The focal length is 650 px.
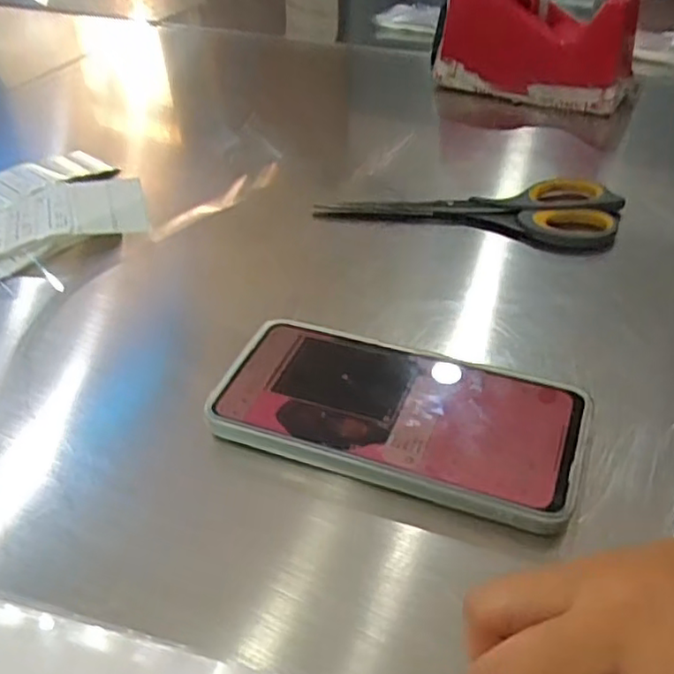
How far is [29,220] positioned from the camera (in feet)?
1.454

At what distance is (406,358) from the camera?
324 mm

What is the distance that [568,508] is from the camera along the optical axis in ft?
0.831

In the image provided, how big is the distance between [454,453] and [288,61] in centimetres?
63.7

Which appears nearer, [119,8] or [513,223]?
[513,223]

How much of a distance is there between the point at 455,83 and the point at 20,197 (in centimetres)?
39.3

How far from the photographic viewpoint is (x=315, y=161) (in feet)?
3.313

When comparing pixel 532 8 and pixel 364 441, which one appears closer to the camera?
pixel 364 441

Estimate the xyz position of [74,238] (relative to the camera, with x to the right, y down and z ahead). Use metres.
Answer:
(-0.174, -0.065, 0.431)

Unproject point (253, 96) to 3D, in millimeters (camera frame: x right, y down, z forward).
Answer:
(-112, -322, 892)

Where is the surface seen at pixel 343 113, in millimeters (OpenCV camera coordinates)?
(8, -293, 876)

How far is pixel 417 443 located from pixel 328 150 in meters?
0.771

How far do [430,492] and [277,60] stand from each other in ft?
2.176

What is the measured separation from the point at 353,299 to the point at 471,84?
0.816 feet

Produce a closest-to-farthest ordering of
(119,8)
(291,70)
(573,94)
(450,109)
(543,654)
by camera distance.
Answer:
1. (543,654)
2. (573,94)
3. (450,109)
4. (291,70)
5. (119,8)

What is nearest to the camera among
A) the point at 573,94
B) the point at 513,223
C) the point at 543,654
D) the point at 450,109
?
the point at 543,654

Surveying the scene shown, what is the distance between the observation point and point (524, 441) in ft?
0.925

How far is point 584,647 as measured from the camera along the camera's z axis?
16.5 cm

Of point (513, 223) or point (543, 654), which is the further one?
point (513, 223)

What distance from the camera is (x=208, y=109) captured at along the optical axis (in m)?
0.988

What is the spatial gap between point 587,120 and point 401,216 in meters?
0.220

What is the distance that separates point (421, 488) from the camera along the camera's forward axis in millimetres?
269

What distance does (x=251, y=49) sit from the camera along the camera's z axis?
78.9 cm
